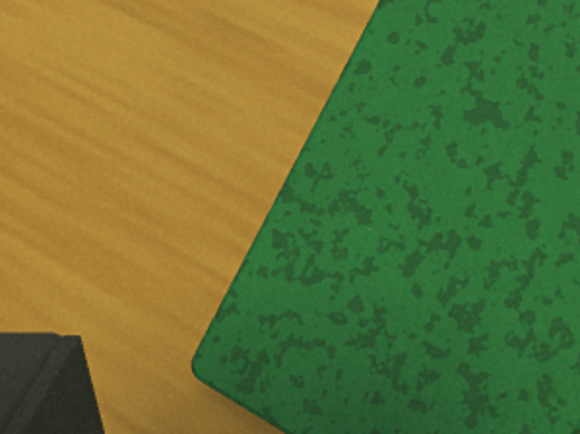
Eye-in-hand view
Q1. Which is the more distant of the point at x=109, y=250 and the point at x=421, y=223?
A1. the point at x=109, y=250

Q2. Which is the more distant of the point at x=109, y=88 and the sponge at x=480, y=217?
A2. the point at x=109, y=88

Q3. depth from camera for the point at x=462, y=425
[cm] A rough figure will do.
A3. roughly 11 centimetres

Q4. What's the distance from my viewpoint to the point at x=317, y=136? [cm] A rough figure will do.
A4. roughly 12 centimetres

Q5. How long would a straight line from the sponge at x=480, y=217 to the point at x=317, y=136 be? [cm] A rough figure will do.
A5. roughly 3 centimetres

Q6. In this picture, how far from the camera is the point at x=458, y=221? [cm] A rough figure will do.
A6. roughly 11 centimetres

